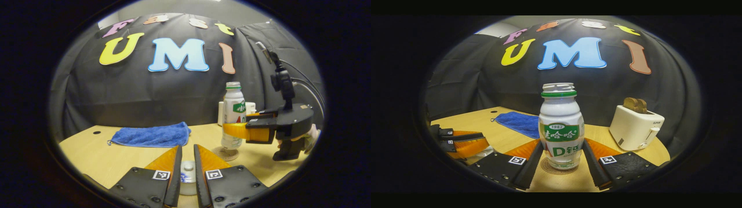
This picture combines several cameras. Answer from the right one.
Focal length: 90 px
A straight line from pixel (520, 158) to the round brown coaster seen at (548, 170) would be 12.7 cm long.
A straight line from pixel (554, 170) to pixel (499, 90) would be 79.5 cm long.
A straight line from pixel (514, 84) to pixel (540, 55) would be 30.7 cm long.
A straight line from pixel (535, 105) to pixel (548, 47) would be 42.6 cm long.
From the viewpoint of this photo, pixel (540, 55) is 41.5 cm away.
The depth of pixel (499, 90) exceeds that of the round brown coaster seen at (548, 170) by 49.0 cm.
